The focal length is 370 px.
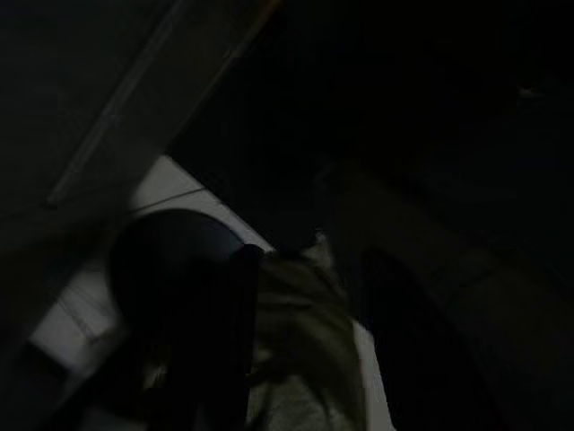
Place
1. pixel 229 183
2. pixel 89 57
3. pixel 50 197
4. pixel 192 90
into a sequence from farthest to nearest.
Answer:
pixel 229 183, pixel 192 90, pixel 50 197, pixel 89 57

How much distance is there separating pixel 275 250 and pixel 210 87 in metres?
0.326

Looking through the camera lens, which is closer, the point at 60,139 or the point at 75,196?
the point at 60,139

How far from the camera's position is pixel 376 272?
0.098 meters

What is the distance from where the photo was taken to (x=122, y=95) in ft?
1.181

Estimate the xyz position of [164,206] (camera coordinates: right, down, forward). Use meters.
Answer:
(-0.246, -0.009, 0.716)

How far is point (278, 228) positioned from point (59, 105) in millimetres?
473

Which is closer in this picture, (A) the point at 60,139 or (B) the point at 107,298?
(A) the point at 60,139

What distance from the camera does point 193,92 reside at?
0.552m

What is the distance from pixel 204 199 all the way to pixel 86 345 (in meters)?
0.431

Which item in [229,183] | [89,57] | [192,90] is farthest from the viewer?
[229,183]

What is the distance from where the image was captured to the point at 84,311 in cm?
77.3

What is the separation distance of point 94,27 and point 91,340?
0.735 meters

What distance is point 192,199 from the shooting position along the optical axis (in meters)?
0.712

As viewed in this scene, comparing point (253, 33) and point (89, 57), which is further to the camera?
point (253, 33)

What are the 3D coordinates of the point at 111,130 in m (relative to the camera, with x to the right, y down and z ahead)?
(-0.194, -0.088, 0.395)

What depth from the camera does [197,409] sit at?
0.202 ft

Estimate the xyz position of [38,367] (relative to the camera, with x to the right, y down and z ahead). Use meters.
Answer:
(-0.558, 0.346, 0.800)

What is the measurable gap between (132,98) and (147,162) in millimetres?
230

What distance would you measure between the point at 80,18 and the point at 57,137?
119 mm

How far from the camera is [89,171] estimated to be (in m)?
0.417

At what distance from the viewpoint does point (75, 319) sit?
2.555 ft

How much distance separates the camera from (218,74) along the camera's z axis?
589 millimetres
